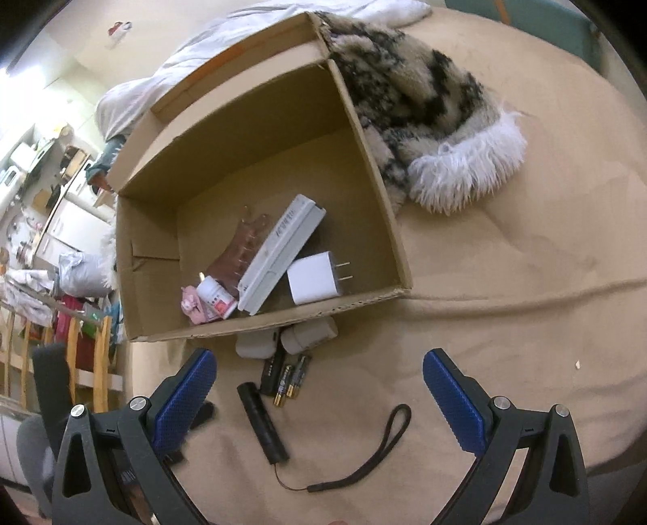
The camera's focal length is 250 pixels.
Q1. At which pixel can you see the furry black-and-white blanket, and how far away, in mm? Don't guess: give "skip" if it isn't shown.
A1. (x=425, y=117), 220 mm

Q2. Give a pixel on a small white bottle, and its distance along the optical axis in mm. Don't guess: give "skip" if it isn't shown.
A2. (x=216, y=299), 248 mm

